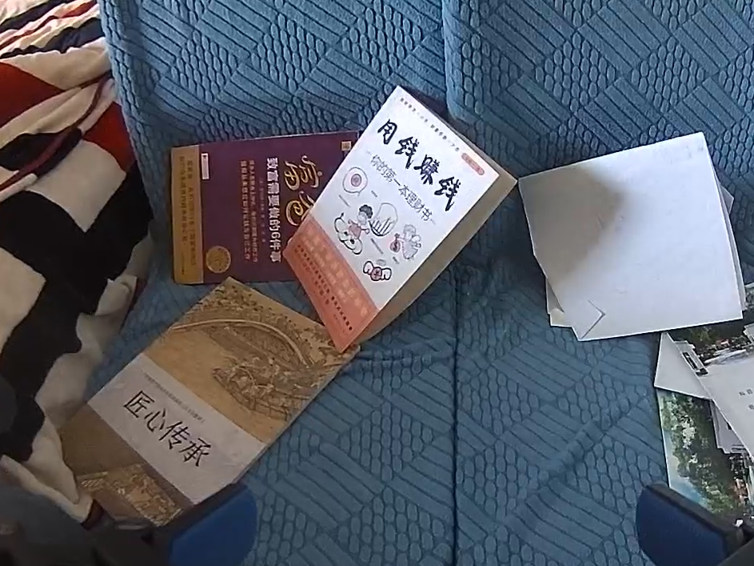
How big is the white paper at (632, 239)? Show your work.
True size ≈ 17.0 cm
Edge pixels: (612, 155), (654, 331)
Size in the image = √((654 − 612)² + (331 − 155)²) = 181 px
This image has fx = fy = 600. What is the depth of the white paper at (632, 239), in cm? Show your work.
Depth = focal length × true size ÷ size in the image = 600 × 17.0 ÷ 181 = 56.4 cm
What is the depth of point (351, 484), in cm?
45.6
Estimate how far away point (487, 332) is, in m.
0.566
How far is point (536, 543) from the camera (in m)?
0.424
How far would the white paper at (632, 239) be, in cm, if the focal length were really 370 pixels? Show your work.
Depth = focal length × true size ÷ size in the image = 370 × 17.0 ÷ 181 = 34.8 cm
